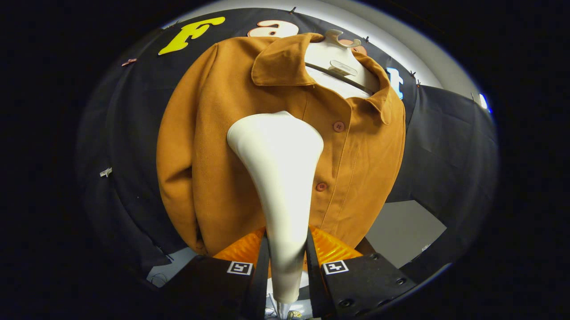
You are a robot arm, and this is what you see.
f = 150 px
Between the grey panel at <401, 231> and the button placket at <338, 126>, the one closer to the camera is the button placket.
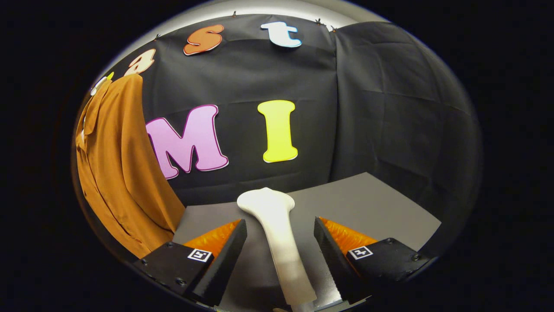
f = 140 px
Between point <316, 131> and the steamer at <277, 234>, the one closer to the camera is the steamer at <277, 234>.
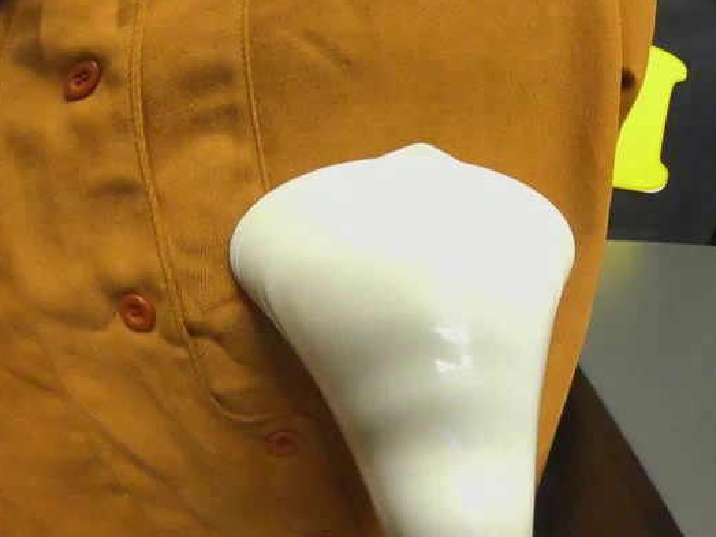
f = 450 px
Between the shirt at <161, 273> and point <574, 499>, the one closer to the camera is the shirt at <161, 273>.
